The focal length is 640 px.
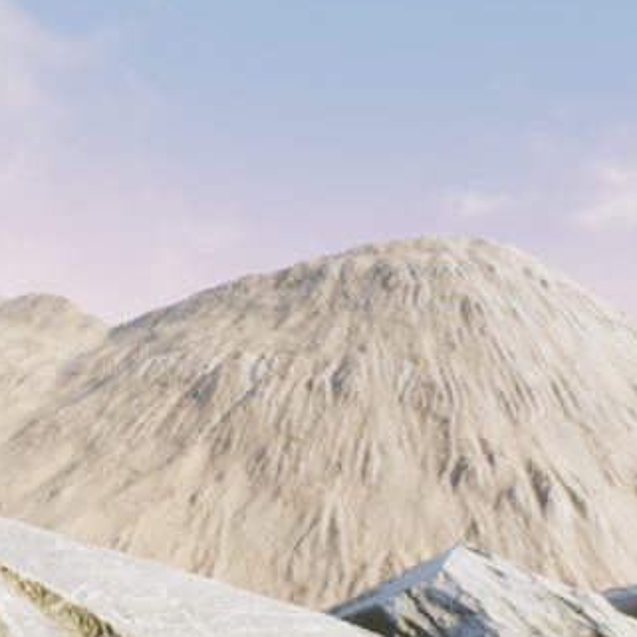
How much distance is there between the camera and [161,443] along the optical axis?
181 feet

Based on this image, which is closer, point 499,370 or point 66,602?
point 66,602

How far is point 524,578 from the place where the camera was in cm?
2162

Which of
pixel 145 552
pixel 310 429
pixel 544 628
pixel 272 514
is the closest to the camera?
pixel 544 628

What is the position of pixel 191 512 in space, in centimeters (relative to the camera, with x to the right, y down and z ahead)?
(-950, 1461, 4519)

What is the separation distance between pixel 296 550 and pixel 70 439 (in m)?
27.0

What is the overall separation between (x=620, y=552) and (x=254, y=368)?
3614 cm

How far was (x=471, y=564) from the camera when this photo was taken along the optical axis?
21.3 meters

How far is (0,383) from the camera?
2831 inches

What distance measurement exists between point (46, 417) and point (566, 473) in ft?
157

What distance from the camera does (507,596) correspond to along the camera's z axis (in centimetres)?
1882

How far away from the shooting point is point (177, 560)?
3980cm

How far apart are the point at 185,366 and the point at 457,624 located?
5557 centimetres

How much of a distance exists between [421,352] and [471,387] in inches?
284

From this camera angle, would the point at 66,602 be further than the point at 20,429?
No

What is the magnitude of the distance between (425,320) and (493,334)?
7.34 meters

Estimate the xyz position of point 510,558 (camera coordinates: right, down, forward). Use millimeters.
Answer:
(12147, 15733, 41570)

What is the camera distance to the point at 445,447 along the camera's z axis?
52.8 m

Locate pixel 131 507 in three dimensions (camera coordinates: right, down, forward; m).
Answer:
(-13.99, 14.27, 45.09)

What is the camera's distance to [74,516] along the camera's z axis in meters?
43.3

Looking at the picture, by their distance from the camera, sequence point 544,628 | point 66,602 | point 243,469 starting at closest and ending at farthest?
point 66,602
point 544,628
point 243,469

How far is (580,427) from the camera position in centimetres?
5833

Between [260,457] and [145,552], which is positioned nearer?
[145,552]
